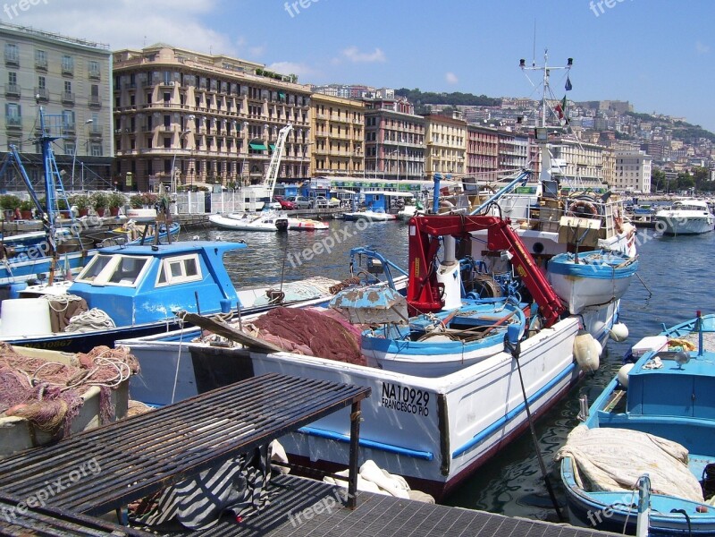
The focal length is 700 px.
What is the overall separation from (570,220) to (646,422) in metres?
7.19

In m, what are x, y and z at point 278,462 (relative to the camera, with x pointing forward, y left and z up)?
(8.09, 0.91, -2.22)

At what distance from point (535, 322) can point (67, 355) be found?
8243 millimetres

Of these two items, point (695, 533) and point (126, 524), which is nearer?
point (126, 524)

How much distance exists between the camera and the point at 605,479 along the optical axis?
836cm

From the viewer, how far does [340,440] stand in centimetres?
954

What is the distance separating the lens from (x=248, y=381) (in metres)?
6.75

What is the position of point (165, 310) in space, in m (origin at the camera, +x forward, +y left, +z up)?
(14.30, 3.90, -0.84)

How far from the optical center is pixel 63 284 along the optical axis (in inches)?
655

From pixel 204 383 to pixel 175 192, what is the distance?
61.7 meters

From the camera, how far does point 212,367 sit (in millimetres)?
10234

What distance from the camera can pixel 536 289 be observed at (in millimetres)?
13328

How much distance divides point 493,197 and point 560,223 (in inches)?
82.8

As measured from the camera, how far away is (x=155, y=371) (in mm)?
10930

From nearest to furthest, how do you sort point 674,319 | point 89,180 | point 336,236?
1. point 674,319
2. point 336,236
3. point 89,180

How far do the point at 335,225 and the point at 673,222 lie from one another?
108ft

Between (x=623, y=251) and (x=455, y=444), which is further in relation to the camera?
(x=623, y=251)

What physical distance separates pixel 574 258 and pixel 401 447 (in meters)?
7.66

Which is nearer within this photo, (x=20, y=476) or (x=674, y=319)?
(x=20, y=476)

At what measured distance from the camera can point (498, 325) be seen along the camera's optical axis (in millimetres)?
11648

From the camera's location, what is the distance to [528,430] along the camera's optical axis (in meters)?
12.2

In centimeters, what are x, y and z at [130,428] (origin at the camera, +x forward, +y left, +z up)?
(552, 178, -125)

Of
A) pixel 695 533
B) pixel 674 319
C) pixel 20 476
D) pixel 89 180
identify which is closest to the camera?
pixel 20 476
